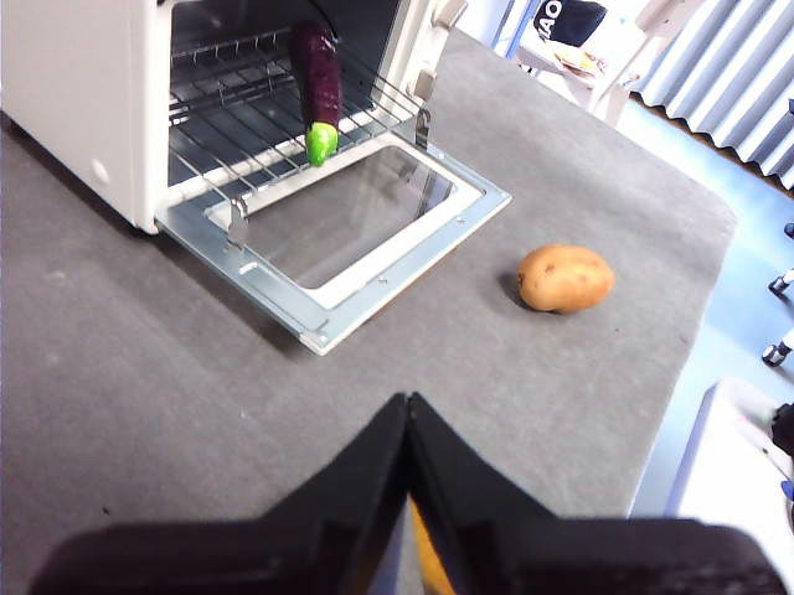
Sideways, where's the potato at [567, 279] compared to the fingertips?
[A] right 142 millimeters [B] left 142 millimeters
A
Report the distance the potato at [567, 279] lies ahead of the fingertips along the gripper's heading.
[A] 1047 millimeters [B] 522 millimeters [C] 369 millimeters [D] 739 millimeters
C
